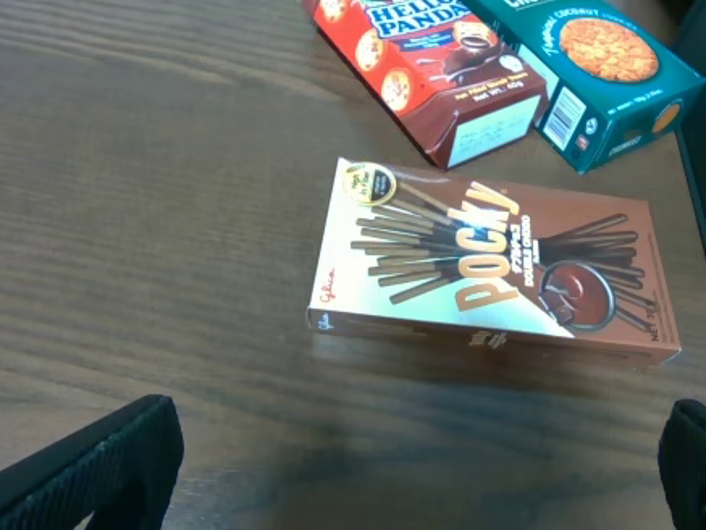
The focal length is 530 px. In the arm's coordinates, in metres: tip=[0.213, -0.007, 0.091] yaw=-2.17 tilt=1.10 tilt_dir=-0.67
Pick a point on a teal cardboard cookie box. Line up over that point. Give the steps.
Teal cardboard cookie box: at (624, 88)
Where the gripper would land: (371, 516)
Offset right in the picture ≈ 0.115 m
Offset up in the picture ≈ 0.190 m
Picture right, in the arm's axes = (cos(yaw), sin(yaw)) = (cos(-2.17), sin(-2.17)) = (-0.564, -0.826)
Picture up, in the arm's axes = (-sin(yaw), cos(yaw)) = (0.826, -0.564)
Move = offset right × picture right + offset up × picture up = 0.115 × (-0.564, -0.826) + 0.190 × (0.826, -0.564) = (0.092, -0.202) m
New position = tip + move = (0.213, -0.007) + (0.092, -0.202) = (0.305, -0.209) m
Distance to move = √(0.092² + (-0.202)²) = 0.222 m
Lined up before the move (within 0.02 m)? 0.222 ≥ 0.02, so no
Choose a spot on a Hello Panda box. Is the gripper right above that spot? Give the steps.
Hello Panda box: at (451, 83)
Where the gripper would land: (371, 516)
Offset right in the picture ≈ 0.025 m
Offset up in the picture ≈ 0.177 m
Picture right, in the arm's axes = (cos(yaw), sin(yaw)) = (cos(-2.17), sin(-2.17)) = (-0.564, -0.826)
Picture up, in the arm's axes = (-sin(yaw), cos(yaw)) = (0.826, -0.564)
Move = offset right × picture right + offset up × picture up = 0.025 × (-0.564, -0.826) + 0.177 × (0.826, -0.564) = (0.132, -0.120) m
New position = tip + move = (0.213, -0.007) + (0.132, -0.120) = (0.345, -0.127) m
Distance to move = √(0.132² + (-0.120)²) = 0.178 m
Lined up (within 0.02 m)? 0.178 ≥ 0.02, so no
